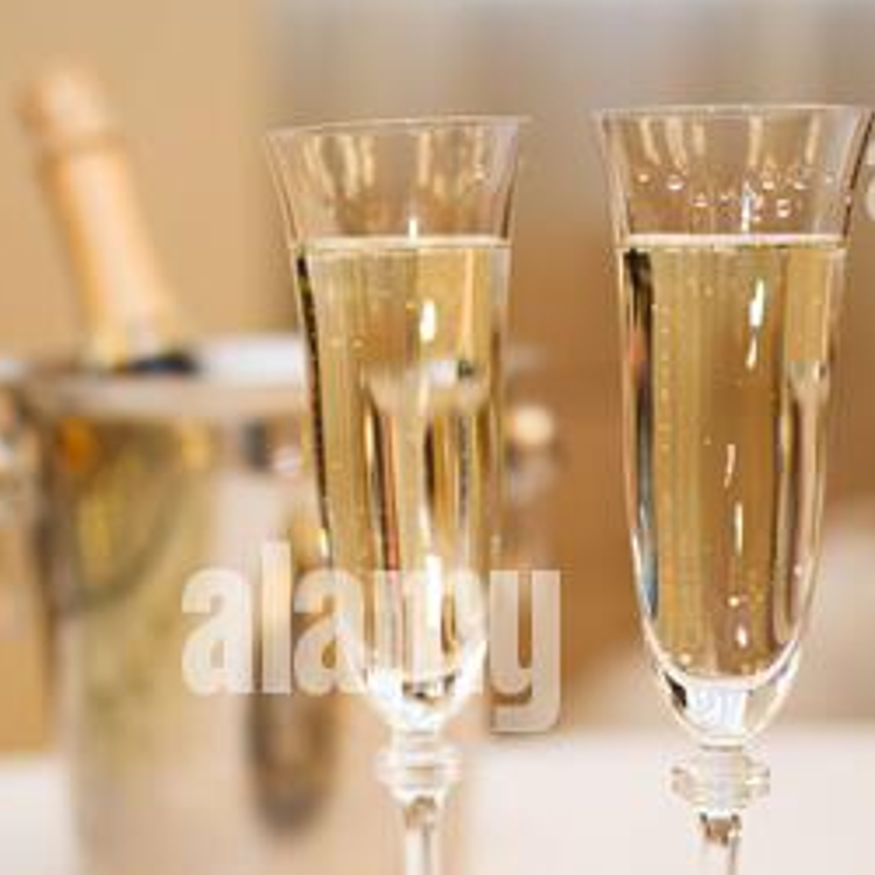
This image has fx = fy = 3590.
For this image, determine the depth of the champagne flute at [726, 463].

0.813 metres

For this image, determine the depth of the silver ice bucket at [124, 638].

1.071 metres

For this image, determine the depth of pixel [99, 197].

1.158 metres

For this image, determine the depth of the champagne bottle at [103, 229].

1.160 metres

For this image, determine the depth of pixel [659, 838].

1.171 metres

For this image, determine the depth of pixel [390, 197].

0.847 metres

